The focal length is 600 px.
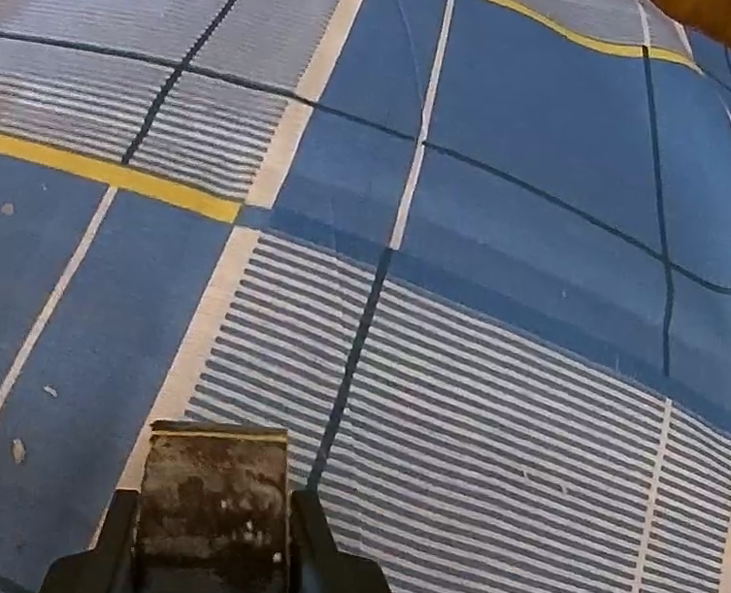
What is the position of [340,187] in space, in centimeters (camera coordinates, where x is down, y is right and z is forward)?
(-3.1, -0.6, 16.8)

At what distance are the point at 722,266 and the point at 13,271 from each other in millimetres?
230

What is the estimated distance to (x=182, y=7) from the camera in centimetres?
19.5

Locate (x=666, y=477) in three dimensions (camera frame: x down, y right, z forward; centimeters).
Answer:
(4.9, 9.1, 15.3)

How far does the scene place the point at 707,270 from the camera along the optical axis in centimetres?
19.1

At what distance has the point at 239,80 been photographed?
0.18m

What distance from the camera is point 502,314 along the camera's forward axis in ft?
0.53

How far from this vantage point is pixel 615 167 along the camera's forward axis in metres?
0.20

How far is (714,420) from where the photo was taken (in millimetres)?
166

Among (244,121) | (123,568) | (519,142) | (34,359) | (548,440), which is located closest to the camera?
(123,568)

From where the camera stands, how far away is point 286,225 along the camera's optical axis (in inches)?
6.25

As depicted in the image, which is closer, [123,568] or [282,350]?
[123,568]

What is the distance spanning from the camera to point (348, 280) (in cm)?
15.5

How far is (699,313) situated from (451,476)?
0.363 ft

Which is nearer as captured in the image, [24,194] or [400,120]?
[24,194]

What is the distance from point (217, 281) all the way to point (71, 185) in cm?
5.2

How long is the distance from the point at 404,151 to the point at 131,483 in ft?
0.40

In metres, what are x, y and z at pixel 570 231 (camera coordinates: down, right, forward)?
(-0.021, 0.066, 0.182)

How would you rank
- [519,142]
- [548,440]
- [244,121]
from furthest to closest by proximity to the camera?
[519,142] > [244,121] > [548,440]

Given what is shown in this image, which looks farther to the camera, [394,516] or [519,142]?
[519,142]

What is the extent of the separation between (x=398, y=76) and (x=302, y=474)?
136 mm

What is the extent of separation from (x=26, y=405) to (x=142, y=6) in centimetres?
15.2

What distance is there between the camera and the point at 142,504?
3.76 inches
